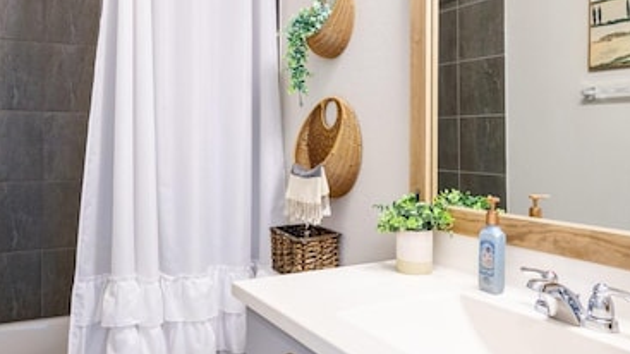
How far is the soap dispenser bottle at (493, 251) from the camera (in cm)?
114.1
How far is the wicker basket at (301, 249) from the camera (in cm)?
174.5
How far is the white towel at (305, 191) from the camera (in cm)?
172.0
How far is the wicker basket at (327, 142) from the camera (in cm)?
172.5
